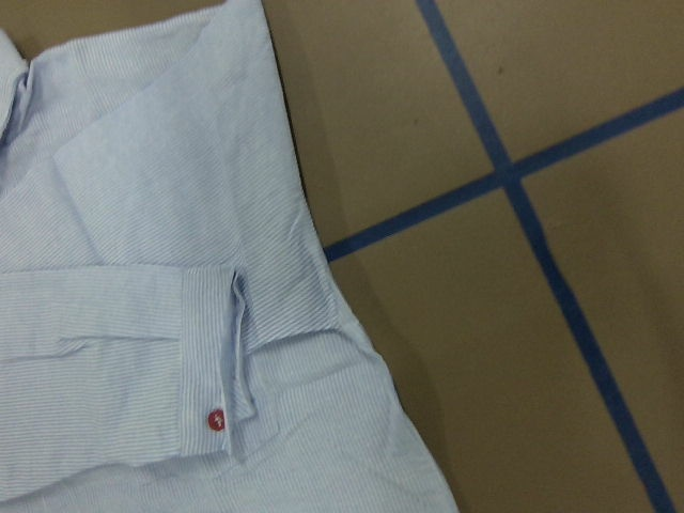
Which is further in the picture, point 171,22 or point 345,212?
point 171,22

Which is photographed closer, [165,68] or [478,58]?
[478,58]

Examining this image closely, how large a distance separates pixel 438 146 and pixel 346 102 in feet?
0.209

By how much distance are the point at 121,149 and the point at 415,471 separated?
28.3cm

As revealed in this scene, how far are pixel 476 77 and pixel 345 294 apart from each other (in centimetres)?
14.7

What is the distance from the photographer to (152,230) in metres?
0.332

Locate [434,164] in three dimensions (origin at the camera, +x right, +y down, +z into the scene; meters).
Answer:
(0.053, -0.053, 0.289)

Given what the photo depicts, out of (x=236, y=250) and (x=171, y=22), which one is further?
(x=171, y=22)

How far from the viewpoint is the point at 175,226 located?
1.076 ft

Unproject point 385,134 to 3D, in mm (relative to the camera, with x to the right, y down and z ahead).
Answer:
(25, -73, 297)

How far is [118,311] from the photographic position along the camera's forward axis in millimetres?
328

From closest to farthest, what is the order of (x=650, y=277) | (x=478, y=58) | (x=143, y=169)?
(x=650, y=277) < (x=478, y=58) < (x=143, y=169)

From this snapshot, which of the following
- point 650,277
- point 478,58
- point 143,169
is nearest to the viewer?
point 650,277

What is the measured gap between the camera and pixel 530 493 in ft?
0.881

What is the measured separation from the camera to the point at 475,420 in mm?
277

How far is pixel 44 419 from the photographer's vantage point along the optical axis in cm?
34.5

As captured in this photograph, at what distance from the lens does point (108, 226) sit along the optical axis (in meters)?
0.341

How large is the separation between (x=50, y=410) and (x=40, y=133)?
0.663ft

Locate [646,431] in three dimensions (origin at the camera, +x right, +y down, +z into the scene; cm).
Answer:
(15.6, 9.1, 25.4)

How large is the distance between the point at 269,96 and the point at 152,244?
0.126 m

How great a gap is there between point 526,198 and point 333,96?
0.427ft

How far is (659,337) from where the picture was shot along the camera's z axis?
254 millimetres

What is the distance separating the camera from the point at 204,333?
0.311 metres
